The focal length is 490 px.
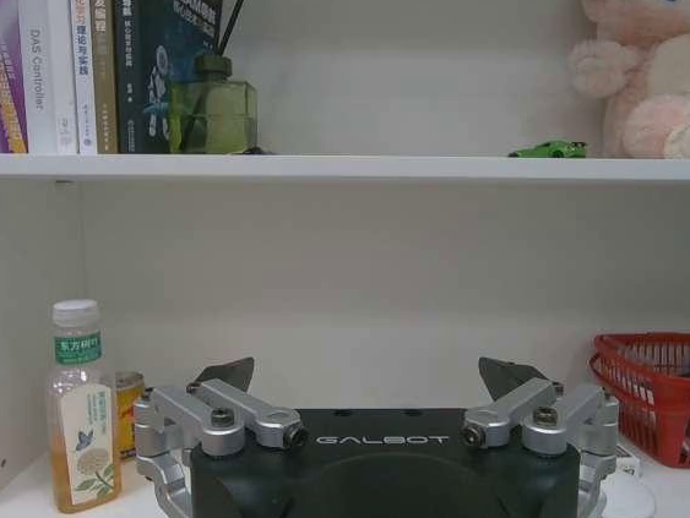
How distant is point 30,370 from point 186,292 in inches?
8.14

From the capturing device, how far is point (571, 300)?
69.3 cm

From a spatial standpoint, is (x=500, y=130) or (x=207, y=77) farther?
(x=500, y=130)

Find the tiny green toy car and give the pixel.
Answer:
(550, 150)

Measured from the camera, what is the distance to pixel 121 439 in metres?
0.550

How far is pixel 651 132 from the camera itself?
1.646 feet

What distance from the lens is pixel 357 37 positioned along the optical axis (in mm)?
640

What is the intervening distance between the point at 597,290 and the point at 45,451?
29.89 inches

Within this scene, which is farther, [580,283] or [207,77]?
[580,283]

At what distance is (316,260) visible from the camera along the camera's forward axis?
676 millimetres

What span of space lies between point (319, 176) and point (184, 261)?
312 mm

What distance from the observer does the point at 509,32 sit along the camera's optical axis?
0.643 m

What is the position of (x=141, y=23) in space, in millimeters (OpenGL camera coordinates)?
(-197, 227, -461)

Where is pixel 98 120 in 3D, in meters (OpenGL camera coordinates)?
(-0.240, 0.135, -0.466)

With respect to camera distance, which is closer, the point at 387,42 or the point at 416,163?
the point at 416,163

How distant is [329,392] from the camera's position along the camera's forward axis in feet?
2.295

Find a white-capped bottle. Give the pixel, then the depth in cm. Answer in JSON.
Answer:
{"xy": [81, 408], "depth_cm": 45.9}

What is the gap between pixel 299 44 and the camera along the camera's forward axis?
0.639 meters

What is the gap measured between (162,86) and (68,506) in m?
0.434
